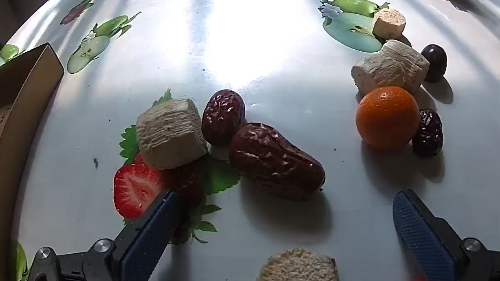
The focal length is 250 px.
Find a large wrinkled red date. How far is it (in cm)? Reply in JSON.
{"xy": [224, 112], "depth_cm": 12.0}
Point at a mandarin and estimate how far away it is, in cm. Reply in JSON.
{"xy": [387, 119], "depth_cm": 11.0}
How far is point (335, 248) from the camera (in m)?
0.098
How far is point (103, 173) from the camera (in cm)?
11.6
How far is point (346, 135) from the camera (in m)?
0.133
